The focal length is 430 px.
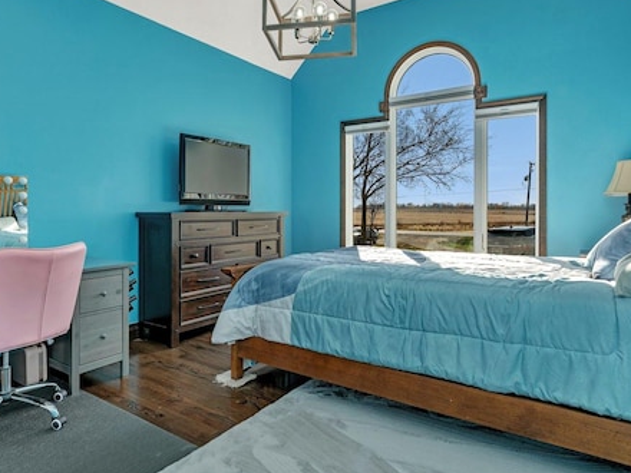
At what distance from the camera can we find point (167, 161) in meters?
3.96

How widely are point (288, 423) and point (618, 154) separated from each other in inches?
146

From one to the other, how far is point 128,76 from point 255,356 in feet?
8.67

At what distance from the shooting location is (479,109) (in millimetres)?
4564

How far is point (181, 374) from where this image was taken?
2.88 metres

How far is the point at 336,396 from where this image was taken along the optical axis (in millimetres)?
2541

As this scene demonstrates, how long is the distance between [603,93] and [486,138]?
3.32ft

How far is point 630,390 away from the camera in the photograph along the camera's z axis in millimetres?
1712

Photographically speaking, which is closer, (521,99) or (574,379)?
(574,379)

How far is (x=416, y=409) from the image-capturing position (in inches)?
95.8

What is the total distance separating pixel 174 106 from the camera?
4.00 metres

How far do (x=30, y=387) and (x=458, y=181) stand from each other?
4347 millimetres

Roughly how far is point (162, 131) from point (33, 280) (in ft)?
7.33

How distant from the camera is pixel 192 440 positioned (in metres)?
2.06

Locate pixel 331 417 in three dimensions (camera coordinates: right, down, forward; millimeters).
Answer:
(74, 945, 2284)

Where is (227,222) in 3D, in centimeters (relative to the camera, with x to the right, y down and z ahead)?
(-85, -13, 399)

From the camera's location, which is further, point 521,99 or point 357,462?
point 521,99

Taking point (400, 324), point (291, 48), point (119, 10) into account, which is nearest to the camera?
point (400, 324)

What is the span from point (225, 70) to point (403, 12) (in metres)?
2.11

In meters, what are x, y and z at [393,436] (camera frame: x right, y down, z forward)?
(0.36, 0.96, 2.13)

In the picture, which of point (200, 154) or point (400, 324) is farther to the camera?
point (200, 154)

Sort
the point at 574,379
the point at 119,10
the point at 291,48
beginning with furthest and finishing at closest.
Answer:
the point at 291,48
the point at 119,10
the point at 574,379

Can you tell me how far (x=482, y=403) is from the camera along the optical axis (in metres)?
2.00
